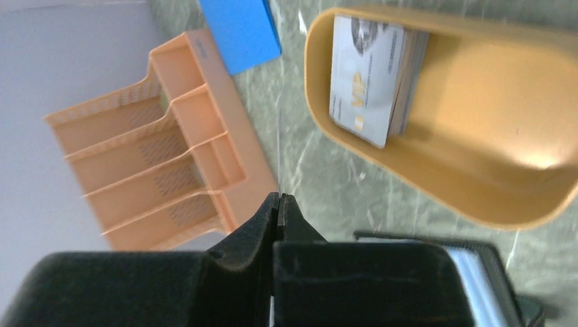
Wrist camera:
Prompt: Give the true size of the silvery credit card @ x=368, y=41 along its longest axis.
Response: 3.3 inches

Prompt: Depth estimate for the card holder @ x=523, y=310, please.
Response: 8.6 inches

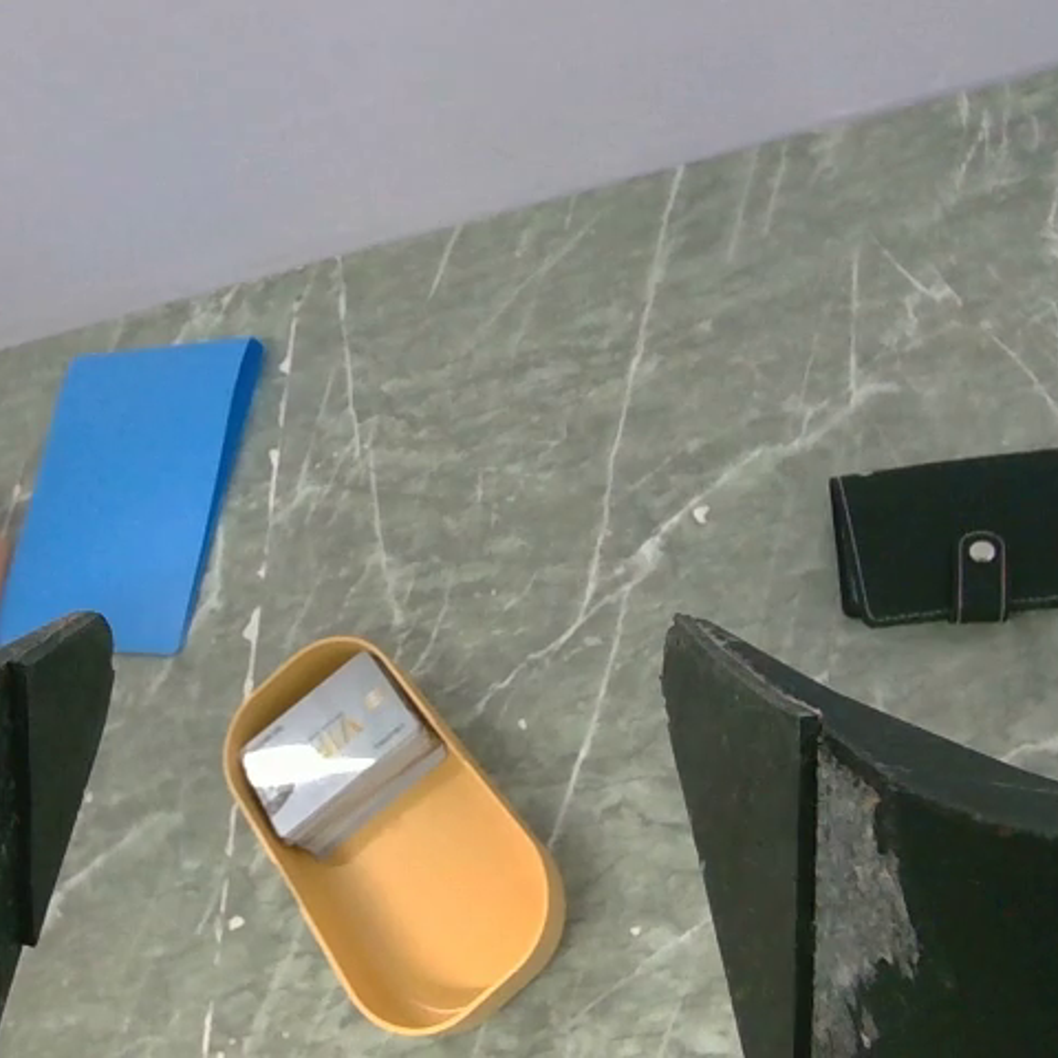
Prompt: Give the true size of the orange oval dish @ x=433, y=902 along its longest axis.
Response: 7.6 inches

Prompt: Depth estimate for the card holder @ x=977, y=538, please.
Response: 16.4 inches

